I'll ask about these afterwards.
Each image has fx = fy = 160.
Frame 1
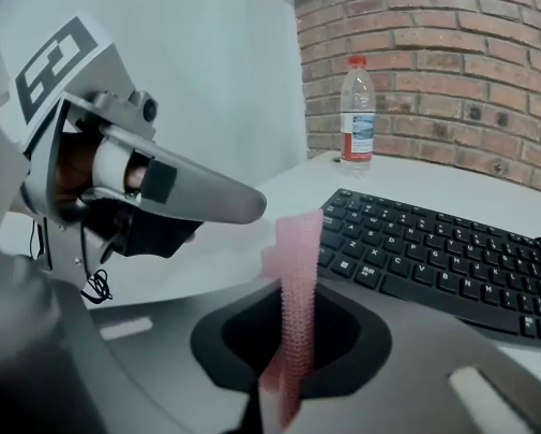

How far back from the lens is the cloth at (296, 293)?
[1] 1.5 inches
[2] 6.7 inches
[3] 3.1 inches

3

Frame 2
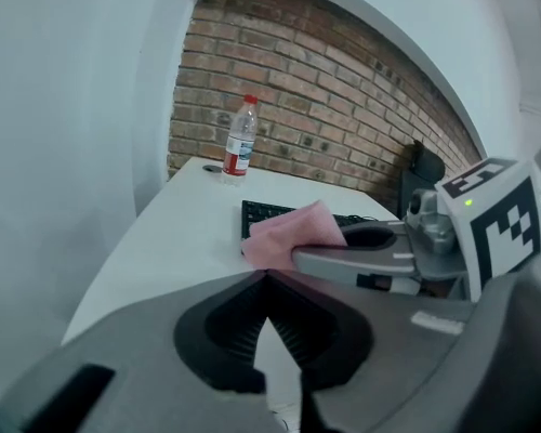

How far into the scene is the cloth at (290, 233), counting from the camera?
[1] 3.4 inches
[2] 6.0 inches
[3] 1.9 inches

2

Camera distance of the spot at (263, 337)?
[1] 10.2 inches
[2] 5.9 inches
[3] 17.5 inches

2

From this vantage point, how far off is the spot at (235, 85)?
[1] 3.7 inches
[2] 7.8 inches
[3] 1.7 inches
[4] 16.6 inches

4

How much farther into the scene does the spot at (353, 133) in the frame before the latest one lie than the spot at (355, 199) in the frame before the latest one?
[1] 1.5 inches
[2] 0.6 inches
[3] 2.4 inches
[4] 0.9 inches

3

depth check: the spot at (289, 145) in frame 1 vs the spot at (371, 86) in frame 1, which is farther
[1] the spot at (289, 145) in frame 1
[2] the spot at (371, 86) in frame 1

1

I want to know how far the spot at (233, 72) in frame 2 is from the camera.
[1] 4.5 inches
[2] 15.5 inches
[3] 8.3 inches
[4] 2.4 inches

2

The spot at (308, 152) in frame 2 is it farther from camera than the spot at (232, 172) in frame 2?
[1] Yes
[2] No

1

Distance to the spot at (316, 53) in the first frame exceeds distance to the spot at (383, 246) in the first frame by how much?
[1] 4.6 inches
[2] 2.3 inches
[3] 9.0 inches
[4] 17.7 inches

3

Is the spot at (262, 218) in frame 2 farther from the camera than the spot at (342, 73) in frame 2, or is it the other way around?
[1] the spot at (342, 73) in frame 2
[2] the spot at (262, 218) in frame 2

1

